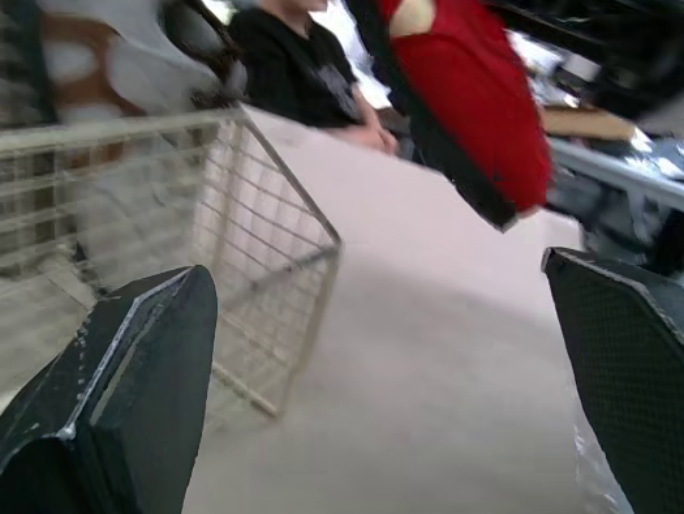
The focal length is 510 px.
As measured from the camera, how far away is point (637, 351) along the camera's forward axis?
72 millimetres

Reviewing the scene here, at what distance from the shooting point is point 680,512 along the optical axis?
2.53 inches

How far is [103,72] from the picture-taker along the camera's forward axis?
190 millimetres

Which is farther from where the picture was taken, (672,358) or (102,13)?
(102,13)

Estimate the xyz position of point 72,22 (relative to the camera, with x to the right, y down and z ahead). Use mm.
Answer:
(-98, -85, 180)

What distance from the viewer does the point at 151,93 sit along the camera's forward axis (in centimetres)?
20.1

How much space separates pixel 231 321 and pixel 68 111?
155 millimetres

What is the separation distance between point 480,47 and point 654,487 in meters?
0.128

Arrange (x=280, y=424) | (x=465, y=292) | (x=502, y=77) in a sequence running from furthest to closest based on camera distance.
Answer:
1. (x=465, y=292)
2. (x=280, y=424)
3. (x=502, y=77)

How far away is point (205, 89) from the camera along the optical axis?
216mm

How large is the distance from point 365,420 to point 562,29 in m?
0.202

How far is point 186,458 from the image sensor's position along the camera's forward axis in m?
0.077

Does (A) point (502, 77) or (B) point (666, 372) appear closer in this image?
(B) point (666, 372)

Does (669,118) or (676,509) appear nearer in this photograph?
(676,509)

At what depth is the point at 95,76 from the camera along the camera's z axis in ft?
0.625

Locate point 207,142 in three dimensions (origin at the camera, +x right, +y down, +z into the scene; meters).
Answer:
(-0.062, -0.053, 0.235)

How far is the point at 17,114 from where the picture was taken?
0.201 m

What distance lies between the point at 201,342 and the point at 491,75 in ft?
0.398

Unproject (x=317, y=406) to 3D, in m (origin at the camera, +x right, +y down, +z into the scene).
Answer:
(-0.013, 0.079, 0.274)

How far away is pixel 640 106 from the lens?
0.195m

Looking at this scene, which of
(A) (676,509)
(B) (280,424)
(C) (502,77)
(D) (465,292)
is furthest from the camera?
(D) (465,292)

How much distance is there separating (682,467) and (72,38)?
0.213 metres

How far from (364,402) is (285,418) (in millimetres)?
46
